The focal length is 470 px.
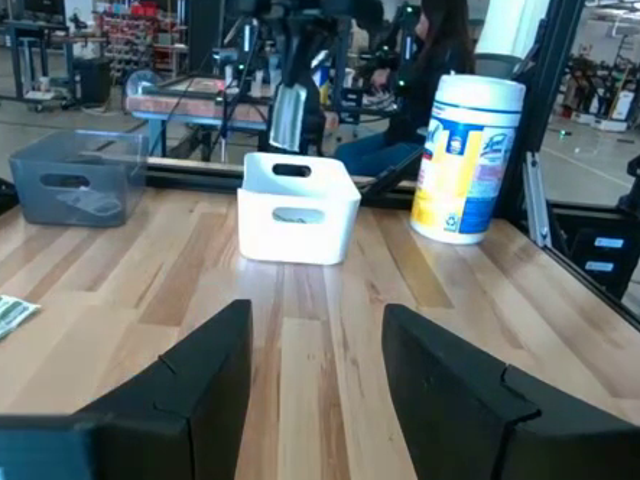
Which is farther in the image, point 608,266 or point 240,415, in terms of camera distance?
point 608,266

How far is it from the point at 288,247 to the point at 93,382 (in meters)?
0.263

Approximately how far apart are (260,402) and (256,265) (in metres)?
0.222

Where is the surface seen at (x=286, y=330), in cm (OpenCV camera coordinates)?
(-3.0, 8.1, 41.8)

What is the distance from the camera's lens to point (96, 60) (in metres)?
4.330

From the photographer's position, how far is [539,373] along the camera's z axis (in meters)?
0.403

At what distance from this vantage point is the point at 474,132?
1.973 feet

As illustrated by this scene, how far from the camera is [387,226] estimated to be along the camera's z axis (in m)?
0.700

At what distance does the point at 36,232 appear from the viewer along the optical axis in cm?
54.0

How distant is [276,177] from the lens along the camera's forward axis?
663 mm

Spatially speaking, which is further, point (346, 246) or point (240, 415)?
point (346, 246)

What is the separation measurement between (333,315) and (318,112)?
0.365 m

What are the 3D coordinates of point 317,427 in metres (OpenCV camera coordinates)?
(-0.002, 0.126, 0.315)

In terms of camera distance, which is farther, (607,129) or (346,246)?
(607,129)

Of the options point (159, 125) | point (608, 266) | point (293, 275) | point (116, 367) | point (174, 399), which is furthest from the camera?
point (159, 125)

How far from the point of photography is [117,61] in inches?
173.13

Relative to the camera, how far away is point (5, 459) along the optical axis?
33mm

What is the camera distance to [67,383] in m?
0.318

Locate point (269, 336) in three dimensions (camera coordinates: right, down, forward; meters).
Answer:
(-0.045, 0.084, 0.405)

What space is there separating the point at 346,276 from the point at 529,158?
40.7cm

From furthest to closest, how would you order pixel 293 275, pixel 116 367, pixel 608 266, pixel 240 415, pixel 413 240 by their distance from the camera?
pixel 608 266 → pixel 413 240 → pixel 293 275 → pixel 116 367 → pixel 240 415

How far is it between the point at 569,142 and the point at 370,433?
4.704 m

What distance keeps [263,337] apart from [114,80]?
188.95 inches
